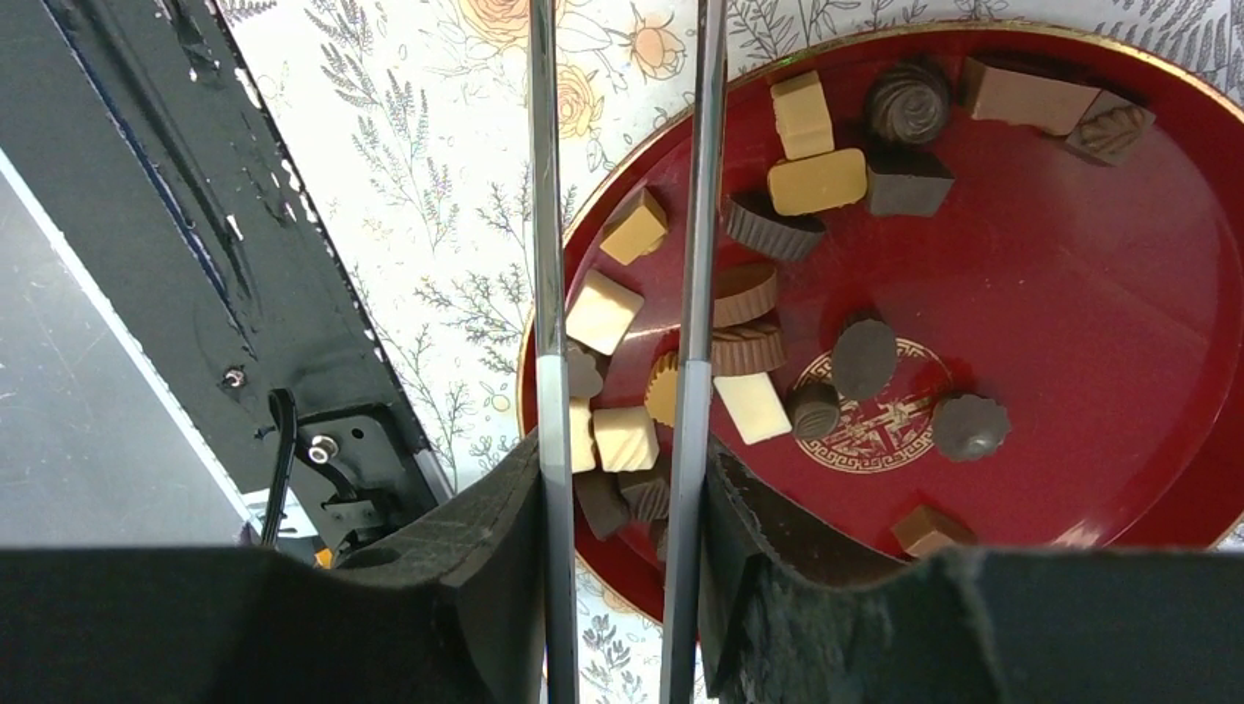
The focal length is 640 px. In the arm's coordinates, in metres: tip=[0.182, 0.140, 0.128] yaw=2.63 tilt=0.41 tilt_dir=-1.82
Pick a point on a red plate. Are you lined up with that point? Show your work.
Red plate: pixel (1055, 294)
Spot straight below the gripper: (660, 266)
Gap right in the image ≈ 0.154 m
Gap up in the image ≈ -0.007 m
Image right, in the arm's axes = (cos(yaw), sin(yaw)) = (cos(2.63), sin(2.63)) = (-0.872, 0.490)
Image up, in the arm's axes = (-sin(yaw), cos(yaw)) = (-0.490, -0.872)
Move = gap right × image right + gap up × image up = 0.154 × (-0.872, 0.490) + (-0.007) × (-0.490, -0.872) = (-0.131, 0.082) m
Goal = tip + move = (0.182, 0.140) + (-0.131, 0.082) = (0.051, 0.222) m
Length of the move = √((-0.131)² + 0.082²) = 0.155 m
Lined up (within 0.02 m)? 0.155 ≥ 0.02, so no
